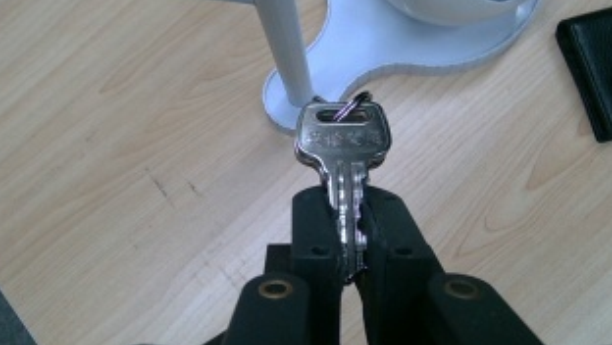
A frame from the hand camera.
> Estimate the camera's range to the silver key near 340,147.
about 4.9 inches
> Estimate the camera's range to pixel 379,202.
about 4.1 inches
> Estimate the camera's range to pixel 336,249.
about 3.2 inches
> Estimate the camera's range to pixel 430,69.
about 12.7 inches
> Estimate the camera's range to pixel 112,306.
about 12.1 inches
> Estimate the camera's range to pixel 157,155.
about 13.1 inches
